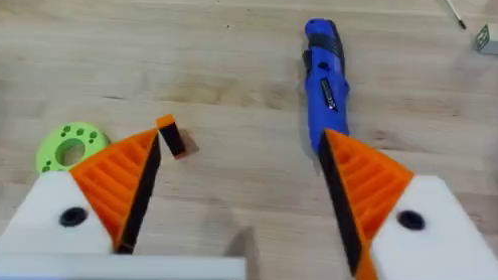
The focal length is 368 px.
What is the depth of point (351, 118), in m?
0.485
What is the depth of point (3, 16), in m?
0.616
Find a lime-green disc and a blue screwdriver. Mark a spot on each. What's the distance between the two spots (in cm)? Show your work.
Lime-green disc: pixel (69, 147), depth: about 48.5 cm
Blue screwdriver: pixel (327, 81), depth: about 46.4 cm
Gap across the image: about 34.6 cm
Depth gap = 48.5 - 46.4 = 2.1 cm
Distance = sqrt(gap across the image^2 + depth gap^2) = sqrt(34.6^2 + 2.1^2) = 34.7 cm
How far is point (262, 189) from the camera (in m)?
0.449
